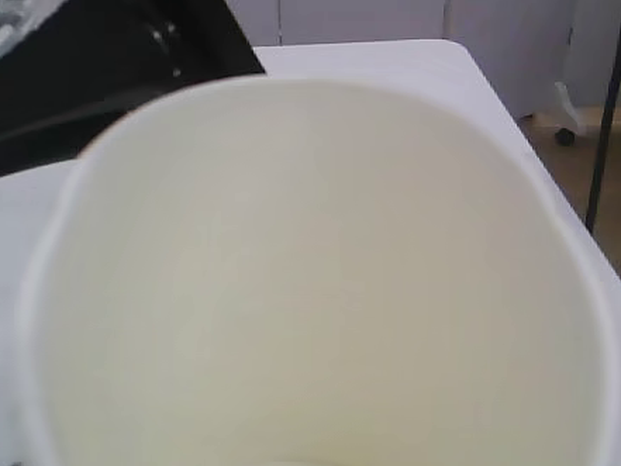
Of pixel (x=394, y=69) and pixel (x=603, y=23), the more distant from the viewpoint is pixel (x=603, y=23).
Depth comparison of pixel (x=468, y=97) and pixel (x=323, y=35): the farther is pixel (x=323, y=35).
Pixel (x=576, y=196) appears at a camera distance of 1.67 metres.
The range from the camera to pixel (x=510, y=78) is 1.80 metres.
